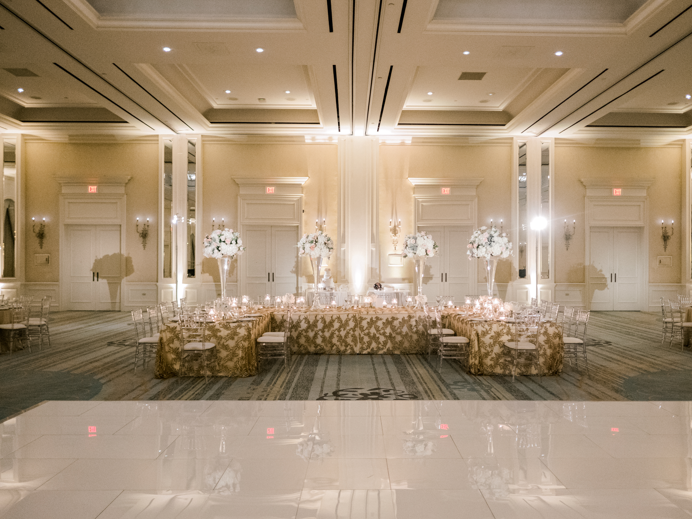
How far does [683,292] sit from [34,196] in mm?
18451

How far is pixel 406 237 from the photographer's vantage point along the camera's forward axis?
10.3 m

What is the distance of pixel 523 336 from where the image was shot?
21.2 ft

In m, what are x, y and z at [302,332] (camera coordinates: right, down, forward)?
(-0.70, 1.17, 8.21)

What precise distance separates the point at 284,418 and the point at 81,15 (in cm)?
608

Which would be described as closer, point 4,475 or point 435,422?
point 4,475

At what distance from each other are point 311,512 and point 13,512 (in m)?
1.69

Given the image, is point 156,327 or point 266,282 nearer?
point 156,327

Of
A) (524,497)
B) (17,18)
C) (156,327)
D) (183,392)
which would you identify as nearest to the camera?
(524,497)

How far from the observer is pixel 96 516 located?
2.88 m

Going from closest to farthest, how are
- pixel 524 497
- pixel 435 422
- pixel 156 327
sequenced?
pixel 524 497 → pixel 435 422 → pixel 156 327

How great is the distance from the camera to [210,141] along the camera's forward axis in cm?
1425

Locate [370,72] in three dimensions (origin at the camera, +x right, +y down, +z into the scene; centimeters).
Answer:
(45, -336, 916)

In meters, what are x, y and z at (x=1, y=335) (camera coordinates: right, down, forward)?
(-5.66, 1.26, 8.59)

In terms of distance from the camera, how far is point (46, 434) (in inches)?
169

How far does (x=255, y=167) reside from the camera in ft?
46.7

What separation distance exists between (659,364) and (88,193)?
557 inches

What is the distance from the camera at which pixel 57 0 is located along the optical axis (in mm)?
6526

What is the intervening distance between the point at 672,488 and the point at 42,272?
51.3 feet

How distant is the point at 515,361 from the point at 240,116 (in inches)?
389

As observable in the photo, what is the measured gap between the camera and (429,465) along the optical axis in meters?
3.51

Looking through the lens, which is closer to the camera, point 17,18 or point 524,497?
point 524,497

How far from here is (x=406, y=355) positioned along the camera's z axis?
8.13m
